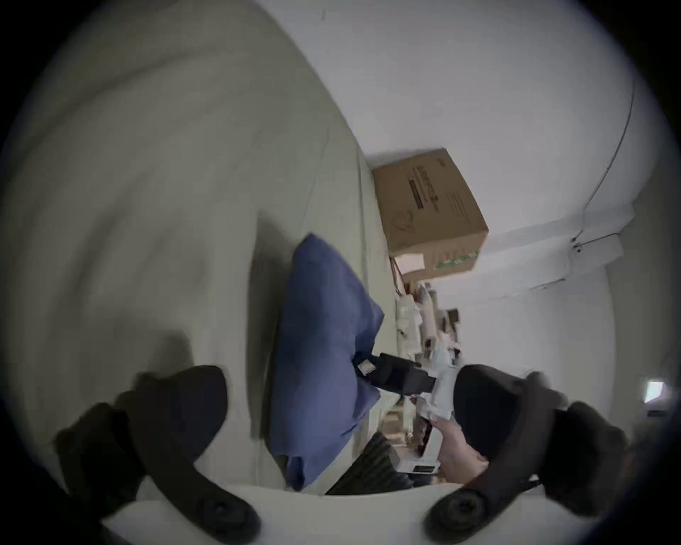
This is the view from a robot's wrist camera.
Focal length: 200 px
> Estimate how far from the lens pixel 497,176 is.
Approximately 1089 millimeters
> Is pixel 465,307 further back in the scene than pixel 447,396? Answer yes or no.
Yes
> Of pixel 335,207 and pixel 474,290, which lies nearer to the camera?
Pixel 335,207
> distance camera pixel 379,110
Approximately 763 millimeters
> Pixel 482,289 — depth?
Approximately 2691 millimeters
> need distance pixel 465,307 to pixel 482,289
Approximately 433 millimeters
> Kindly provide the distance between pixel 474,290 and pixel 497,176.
Approximately 2147 millimeters
